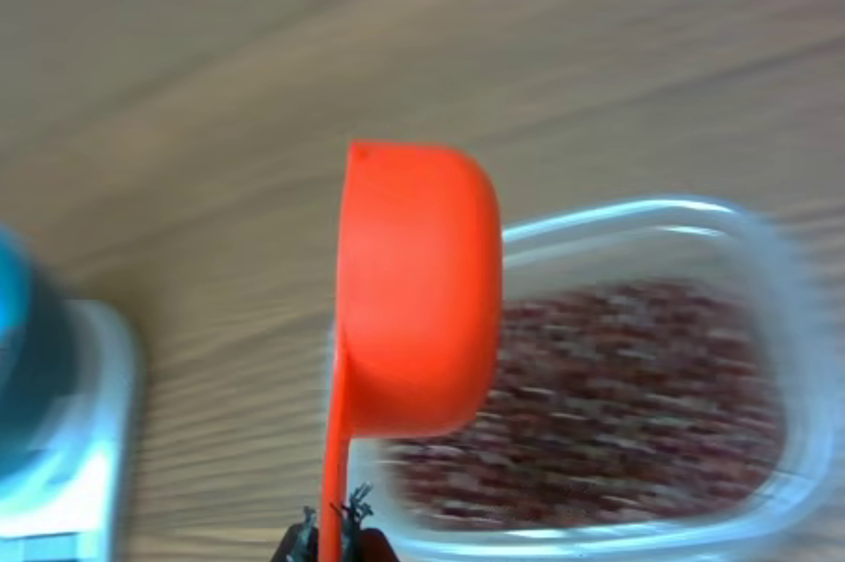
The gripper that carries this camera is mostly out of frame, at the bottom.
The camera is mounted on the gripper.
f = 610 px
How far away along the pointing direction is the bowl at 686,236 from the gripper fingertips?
13.3 centimetres
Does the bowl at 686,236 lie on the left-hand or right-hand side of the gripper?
Right
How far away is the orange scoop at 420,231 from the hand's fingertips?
5.3 centimetres
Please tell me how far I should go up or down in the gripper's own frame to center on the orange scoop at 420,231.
Up 4.5 centimetres
